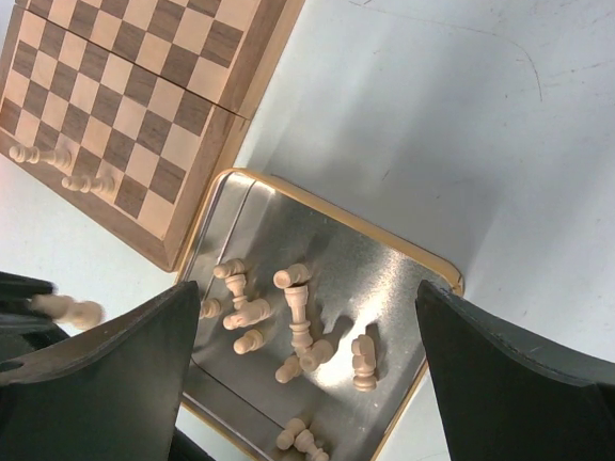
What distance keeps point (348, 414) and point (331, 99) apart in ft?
0.78

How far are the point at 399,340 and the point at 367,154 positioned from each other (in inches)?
5.38

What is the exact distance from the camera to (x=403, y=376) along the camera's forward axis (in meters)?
0.29

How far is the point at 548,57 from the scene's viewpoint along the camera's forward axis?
260 millimetres

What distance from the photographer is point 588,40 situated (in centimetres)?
25.2

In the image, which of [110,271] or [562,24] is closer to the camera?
[562,24]

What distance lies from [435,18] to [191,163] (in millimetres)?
208

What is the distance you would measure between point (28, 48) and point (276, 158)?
28.5 centimetres

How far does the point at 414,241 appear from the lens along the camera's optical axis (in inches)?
11.58

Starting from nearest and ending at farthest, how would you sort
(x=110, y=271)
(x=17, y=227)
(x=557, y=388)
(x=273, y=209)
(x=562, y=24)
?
(x=557, y=388)
(x=562, y=24)
(x=273, y=209)
(x=110, y=271)
(x=17, y=227)

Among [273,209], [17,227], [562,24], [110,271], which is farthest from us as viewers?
[17,227]

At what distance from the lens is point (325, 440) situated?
0.32 metres

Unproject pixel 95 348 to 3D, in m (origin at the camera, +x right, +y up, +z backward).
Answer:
(-0.044, -0.025, -0.086)

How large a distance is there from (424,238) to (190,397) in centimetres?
21.5

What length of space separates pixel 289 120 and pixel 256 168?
4.7 cm

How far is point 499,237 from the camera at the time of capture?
273 mm

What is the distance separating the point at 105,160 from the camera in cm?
37.4

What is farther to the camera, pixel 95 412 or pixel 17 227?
pixel 17 227

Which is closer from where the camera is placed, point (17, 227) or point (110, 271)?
point (110, 271)

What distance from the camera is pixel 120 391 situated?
8.8 centimetres

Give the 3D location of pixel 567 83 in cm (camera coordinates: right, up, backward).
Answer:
(16.0, 9.1, -25.6)

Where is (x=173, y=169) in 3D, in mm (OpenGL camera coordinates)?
(-110, 50, -344)

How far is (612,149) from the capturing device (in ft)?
0.81
